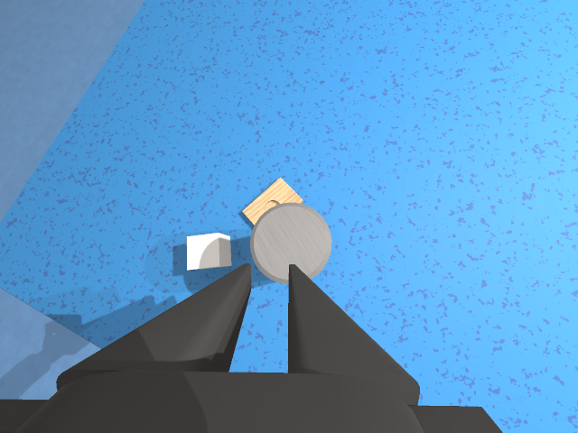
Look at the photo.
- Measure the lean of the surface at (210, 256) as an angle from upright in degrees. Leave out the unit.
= 90
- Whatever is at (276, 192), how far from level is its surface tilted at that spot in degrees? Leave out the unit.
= 0
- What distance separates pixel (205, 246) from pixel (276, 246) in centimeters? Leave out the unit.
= 12.9
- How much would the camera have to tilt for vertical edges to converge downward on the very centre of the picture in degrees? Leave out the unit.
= 13
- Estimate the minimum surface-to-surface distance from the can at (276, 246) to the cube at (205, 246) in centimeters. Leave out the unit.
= 5.9
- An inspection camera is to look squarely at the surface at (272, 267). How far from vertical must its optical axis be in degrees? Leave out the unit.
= 1
